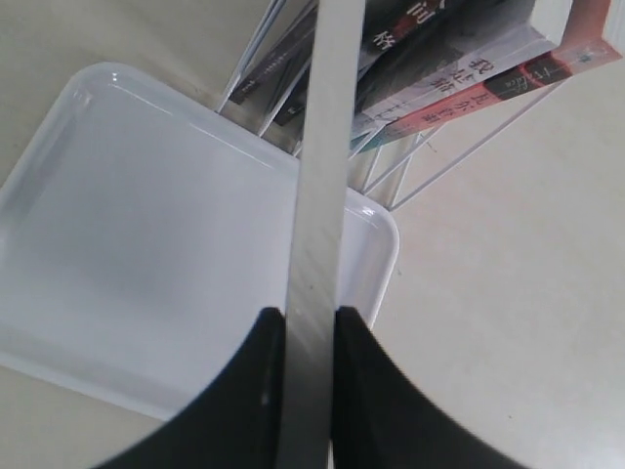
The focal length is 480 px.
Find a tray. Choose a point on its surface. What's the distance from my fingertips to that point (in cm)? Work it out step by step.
Where the fingertips would meet: pixel (308, 342), depth: about 12.0 cm
Tray: pixel (146, 209), depth: about 32.0 cm
Ahead = object depth - fingertip depth = 32.0 - 12.0 = 20.0 cm
Right of the fingertips: about -10.8 cm
Down from the fingertips: about -3.5 cm
Straight-line distance = sqrt(ahead^2 + right^2 + down^2) = sqrt(20.0^2 + (-10.8)^2 + (-3.5)^2) = 23.0 cm
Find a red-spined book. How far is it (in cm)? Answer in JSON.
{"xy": [593, 41], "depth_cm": 20.2}
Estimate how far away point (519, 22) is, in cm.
18.8
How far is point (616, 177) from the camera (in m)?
0.508
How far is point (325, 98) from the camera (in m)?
0.104
